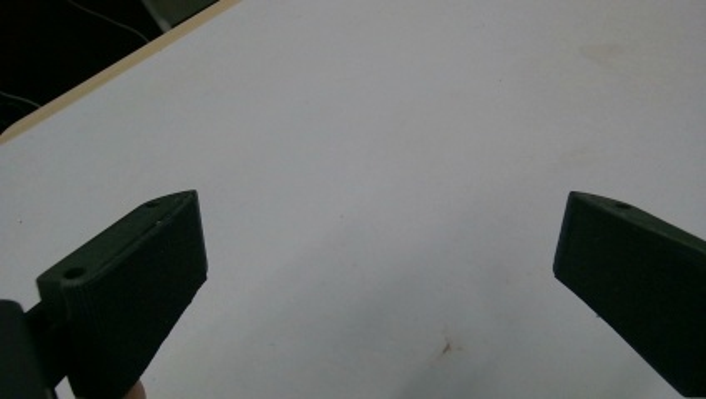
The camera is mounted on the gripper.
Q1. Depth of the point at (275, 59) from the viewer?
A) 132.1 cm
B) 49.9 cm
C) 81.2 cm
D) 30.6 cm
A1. D)

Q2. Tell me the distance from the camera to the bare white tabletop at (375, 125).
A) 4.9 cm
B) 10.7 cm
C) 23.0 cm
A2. C)

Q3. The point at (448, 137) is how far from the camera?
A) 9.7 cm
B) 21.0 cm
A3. B)

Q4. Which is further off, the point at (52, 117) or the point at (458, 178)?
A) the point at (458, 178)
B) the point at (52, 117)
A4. B)

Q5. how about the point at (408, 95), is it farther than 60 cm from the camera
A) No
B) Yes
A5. A)

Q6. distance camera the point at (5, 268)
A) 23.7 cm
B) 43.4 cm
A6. A)

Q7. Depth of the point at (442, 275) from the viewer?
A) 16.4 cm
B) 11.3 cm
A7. A)

